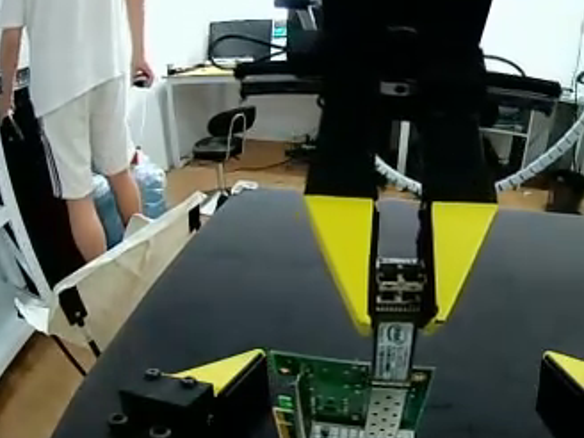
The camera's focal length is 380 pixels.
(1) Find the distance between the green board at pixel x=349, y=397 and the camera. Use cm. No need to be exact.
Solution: The green board at pixel x=349, y=397 sits about 15cm away.
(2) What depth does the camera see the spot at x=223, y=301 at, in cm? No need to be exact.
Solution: 40cm, roughly.
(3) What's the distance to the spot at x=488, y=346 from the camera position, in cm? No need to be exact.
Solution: Depth: 31cm.
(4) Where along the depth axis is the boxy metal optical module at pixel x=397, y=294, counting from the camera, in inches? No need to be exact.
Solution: I'd estimate 5in.
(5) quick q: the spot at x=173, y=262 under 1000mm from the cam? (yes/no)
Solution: Yes
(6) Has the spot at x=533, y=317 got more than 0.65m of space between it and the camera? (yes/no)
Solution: No
